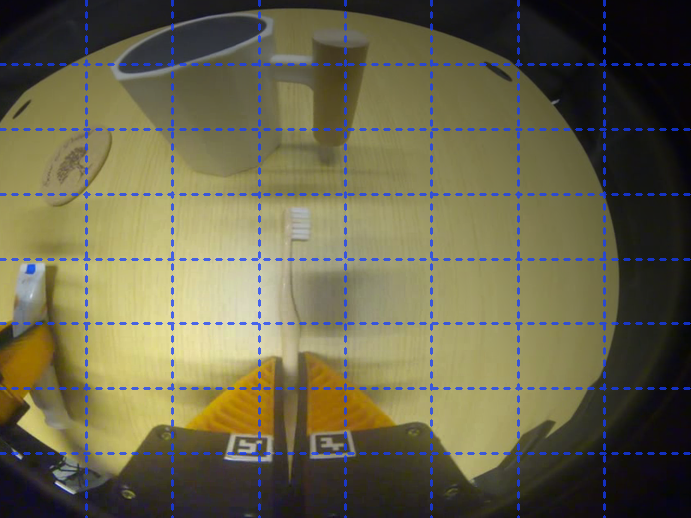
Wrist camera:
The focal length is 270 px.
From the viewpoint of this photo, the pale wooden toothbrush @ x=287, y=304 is 15.1 centimetres away.
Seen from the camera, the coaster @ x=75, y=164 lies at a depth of 13.2 centimetres.
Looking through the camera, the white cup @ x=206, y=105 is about 8.8 centimetres away.
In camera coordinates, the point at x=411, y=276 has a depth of 17.3 centimetres.
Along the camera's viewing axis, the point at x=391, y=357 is 16.0 centimetres out.
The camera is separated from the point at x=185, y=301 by 14.1 centimetres.
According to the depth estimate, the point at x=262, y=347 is 14.5 centimetres from the camera.
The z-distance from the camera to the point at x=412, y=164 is 19.2 centimetres.
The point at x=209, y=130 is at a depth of 10.6 centimetres.
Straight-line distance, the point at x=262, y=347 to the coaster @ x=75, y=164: 24.6 centimetres.
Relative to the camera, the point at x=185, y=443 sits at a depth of 5.2 centimetres.
